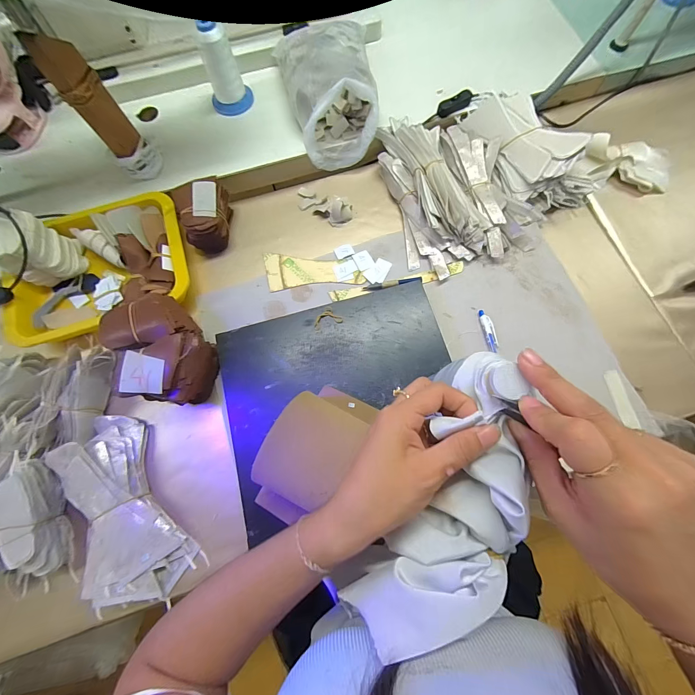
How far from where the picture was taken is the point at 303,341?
0.433m

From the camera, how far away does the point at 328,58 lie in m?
0.456

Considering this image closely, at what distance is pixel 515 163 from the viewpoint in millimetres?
480

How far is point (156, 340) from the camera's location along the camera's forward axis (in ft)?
1.243

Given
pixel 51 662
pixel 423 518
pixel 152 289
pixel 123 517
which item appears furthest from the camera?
pixel 51 662

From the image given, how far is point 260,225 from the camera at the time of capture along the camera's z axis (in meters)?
0.515

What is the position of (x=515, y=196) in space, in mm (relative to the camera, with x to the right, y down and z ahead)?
(257, -232, 487)

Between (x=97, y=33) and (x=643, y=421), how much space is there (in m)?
0.997

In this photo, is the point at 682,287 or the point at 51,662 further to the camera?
the point at 51,662

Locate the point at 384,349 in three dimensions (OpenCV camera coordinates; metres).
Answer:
(0.050, 0.002, 0.427)

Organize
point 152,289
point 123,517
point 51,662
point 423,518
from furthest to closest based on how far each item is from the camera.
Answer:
1. point 51,662
2. point 152,289
3. point 123,517
4. point 423,518

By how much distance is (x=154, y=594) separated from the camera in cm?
36.4

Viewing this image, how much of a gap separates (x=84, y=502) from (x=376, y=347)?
39.9cm

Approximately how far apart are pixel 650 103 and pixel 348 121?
548 mm

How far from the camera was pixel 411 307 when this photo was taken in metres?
0.443

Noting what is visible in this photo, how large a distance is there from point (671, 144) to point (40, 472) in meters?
1.050

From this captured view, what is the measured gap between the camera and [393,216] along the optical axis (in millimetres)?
511

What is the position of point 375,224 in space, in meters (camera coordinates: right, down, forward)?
(0.045, -0.199, 0.511)

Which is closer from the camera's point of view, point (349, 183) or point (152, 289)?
point (152, 289)

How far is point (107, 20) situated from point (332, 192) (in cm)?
43.8

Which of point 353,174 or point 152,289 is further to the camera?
point 353,174

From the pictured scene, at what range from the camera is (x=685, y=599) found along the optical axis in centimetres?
17.1

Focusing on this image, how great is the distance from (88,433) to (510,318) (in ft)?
1.933
